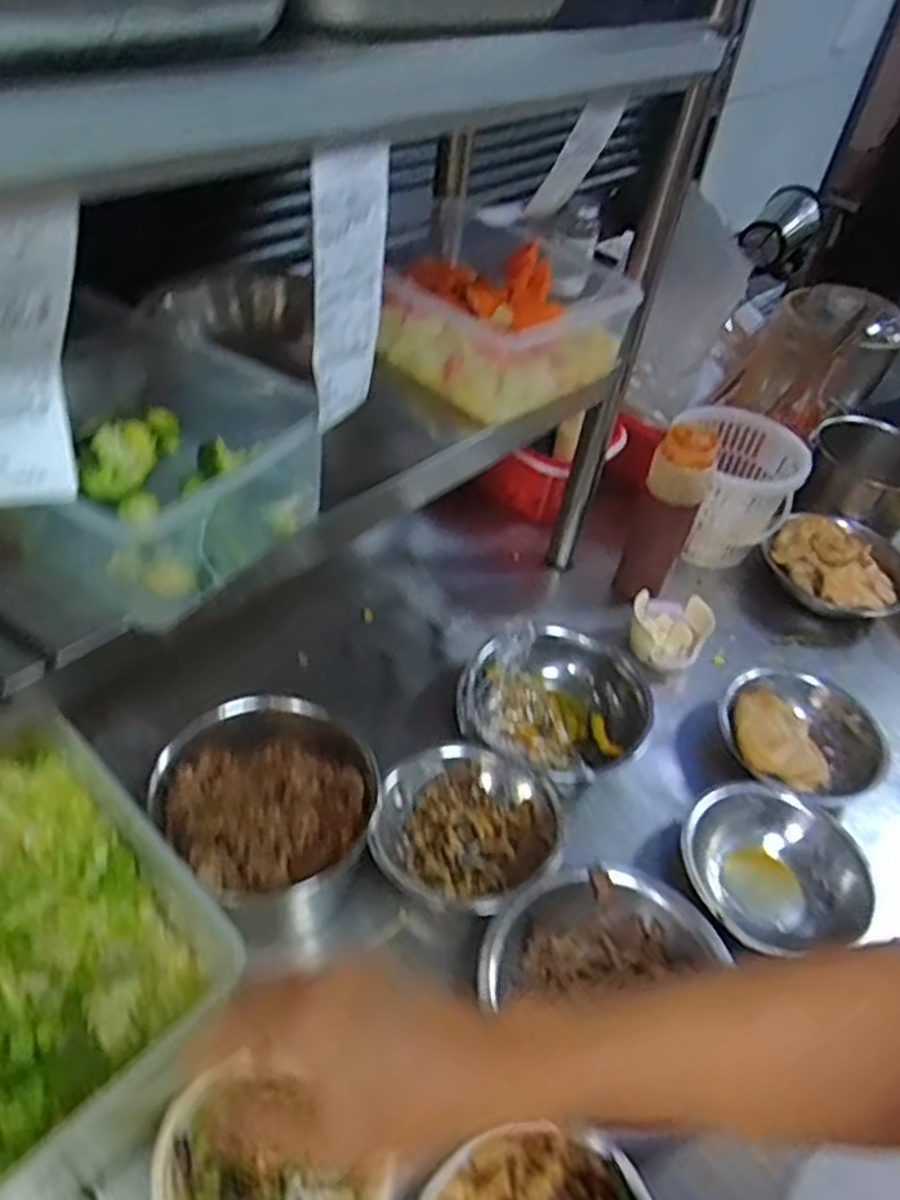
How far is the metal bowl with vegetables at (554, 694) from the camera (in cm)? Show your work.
Endpoints: (472, 657), (641, 747)
Actual span: about 19.6 cm
Apparent span = sqrt((641 - 472)^2 + (747 - 657)^2) = 191 px
Focal length: about 790 px
Distance from the camera = focal length * actual span / apparent span = 790 * 19.6 / 191 = 81.1 cm
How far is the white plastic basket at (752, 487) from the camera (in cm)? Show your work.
Endpoints: (722, 405), (722, 569)
Actual span: about 21.8 cm
Apparent span = 569 - 405 = 164 px
Distance from the camera = focal length * actual span / apparent span = 790 * 21.8 / 164 = 105.0 cm
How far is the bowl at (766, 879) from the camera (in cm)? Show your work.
Endpoints: (683, 868), (869, 868)
Actual span: about 16.7 cm
Apparent span = 869 - 683 = 186 px
Distance from the camera = focal length * actual span / apparent span = 790 * 16.7 / 186 = 70.9 cm
